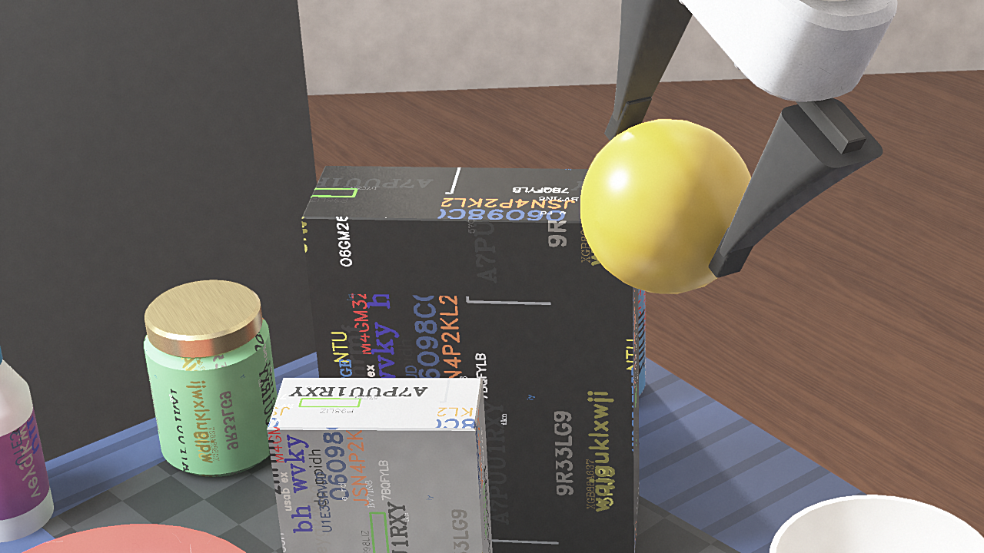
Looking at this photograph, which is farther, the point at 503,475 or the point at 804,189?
the point at 503,475

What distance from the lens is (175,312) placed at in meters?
0.994

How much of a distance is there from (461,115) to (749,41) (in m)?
3.132

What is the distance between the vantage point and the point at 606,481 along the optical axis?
91.2 centimetres

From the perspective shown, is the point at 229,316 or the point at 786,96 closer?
the point at 786,96

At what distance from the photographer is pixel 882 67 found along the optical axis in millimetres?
3775

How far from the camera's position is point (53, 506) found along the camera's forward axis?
1.000 metres

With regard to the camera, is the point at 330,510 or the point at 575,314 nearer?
the point at 330,510

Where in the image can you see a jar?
(211,376)

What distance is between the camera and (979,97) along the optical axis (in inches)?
143.91

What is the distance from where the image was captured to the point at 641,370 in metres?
1.060

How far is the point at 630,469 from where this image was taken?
35.69 inches

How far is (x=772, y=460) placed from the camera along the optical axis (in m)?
1.010

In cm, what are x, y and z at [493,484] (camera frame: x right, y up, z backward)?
(0.1, -10.9, -92.2)

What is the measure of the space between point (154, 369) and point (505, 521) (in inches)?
8.65

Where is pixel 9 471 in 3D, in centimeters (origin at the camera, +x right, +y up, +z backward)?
(-26.3, -10.7, -95.6)

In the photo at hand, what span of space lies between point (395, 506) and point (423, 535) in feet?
0.063

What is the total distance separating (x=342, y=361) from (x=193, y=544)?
0.139m
